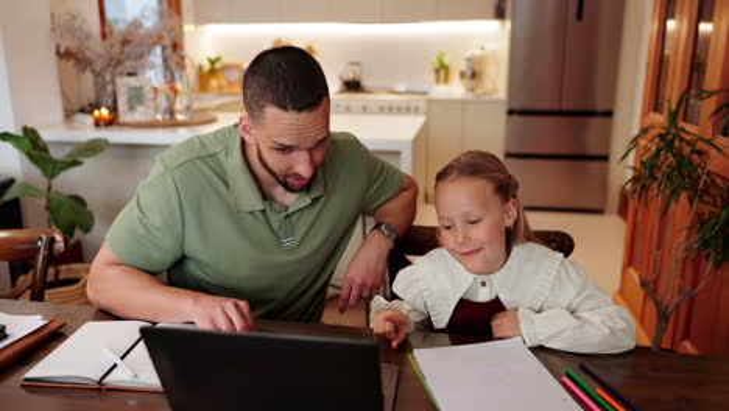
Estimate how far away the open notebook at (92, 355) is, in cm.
99.1
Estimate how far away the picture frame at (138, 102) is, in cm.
297.5
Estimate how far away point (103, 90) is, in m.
3.080
